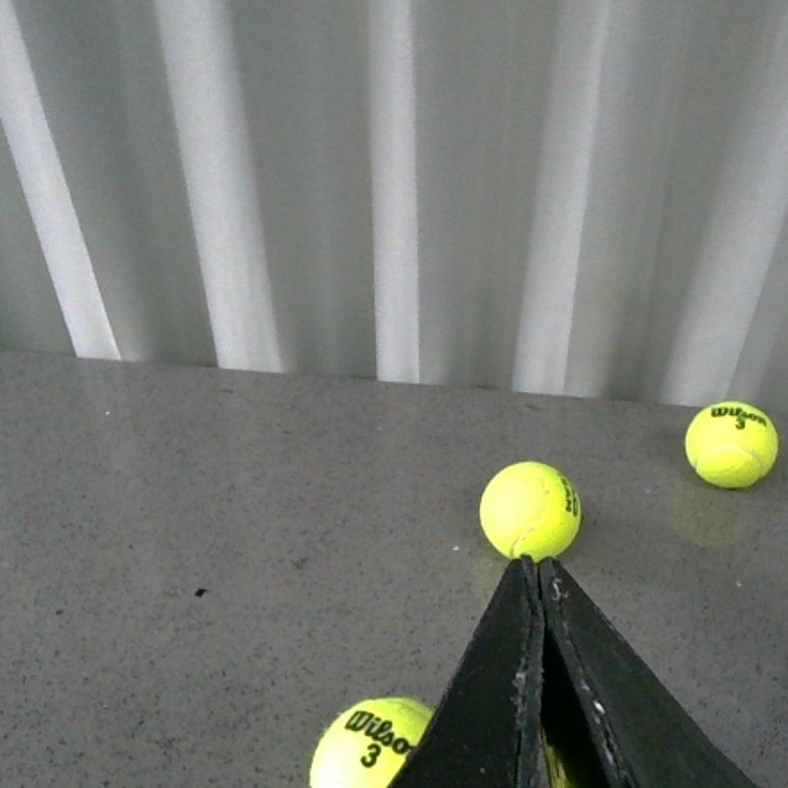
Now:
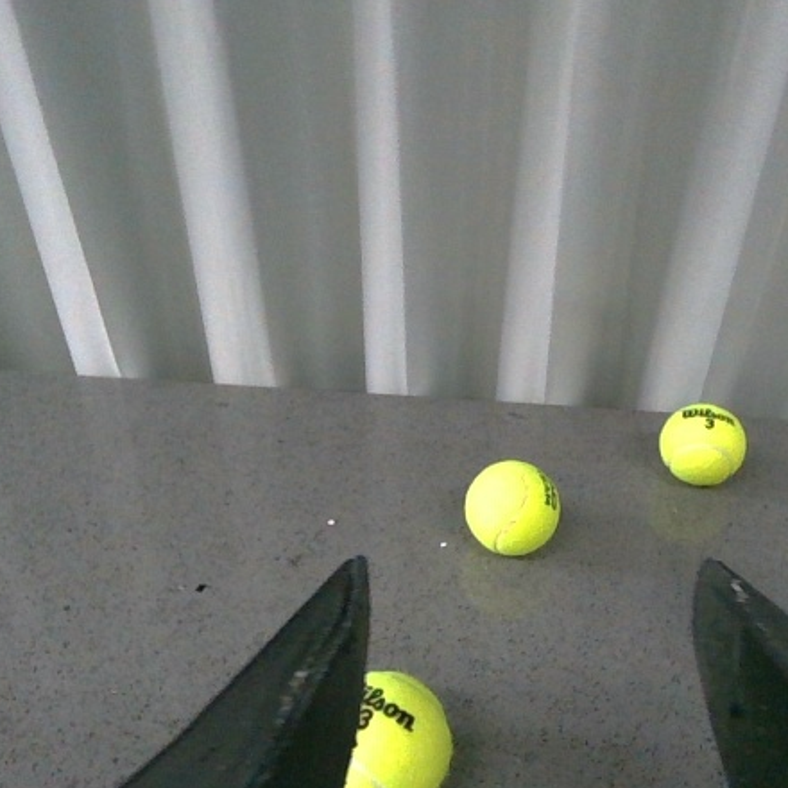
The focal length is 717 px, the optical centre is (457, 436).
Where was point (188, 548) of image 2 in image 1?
[188, 549]
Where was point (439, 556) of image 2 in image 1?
[452, 561]
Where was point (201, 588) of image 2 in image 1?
[200, 592]
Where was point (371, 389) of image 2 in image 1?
[382, 377]
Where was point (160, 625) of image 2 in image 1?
[156, 633]
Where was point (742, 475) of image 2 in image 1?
[772, 477]
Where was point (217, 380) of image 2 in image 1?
[221, 365]
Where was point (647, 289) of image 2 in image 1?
[675, 277]
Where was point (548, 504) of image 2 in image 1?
[569, 510]
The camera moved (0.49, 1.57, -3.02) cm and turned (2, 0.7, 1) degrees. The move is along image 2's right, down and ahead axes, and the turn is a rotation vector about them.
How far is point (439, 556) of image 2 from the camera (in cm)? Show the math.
Match in image 1: (452, 561)
Lens distortion: small
With the camera's turn undone = (452, 561) rotated by (-2, -0.7, -1) degrees = (446, 587)
Parallax in y = 587 - 556 = 31 px
Pixels from centre = 587 - 436 = 151 px
Depth = (focal length * move down - pixels from centre * move ahead) / parallax = (717 * 1.57 - 151 * (-3.02)) / 31 = (1125.69 - (-456.02)) / 31 = 1581.71 / 31 = 51.0 cm
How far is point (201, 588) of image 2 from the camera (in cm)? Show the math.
Match in image 1: (200, 592)
Lens distortion: small
With the camera's turn undone = (200, 592) rotated by (-2, -0.7, -1) degrees = (191, 624)
Parallax in y = 624 - 588 = 36 px
Pixels from centre = 624 - 436 = 188 px
Depth = (focal length * move down - pixels from centre * move ahead) / parallax = (717 * 1.57 - 188 * (-3.02)) / 36 = (1125.69 - (-567.76)) / 36 = 1693.45 / 36 = 47.0 cm
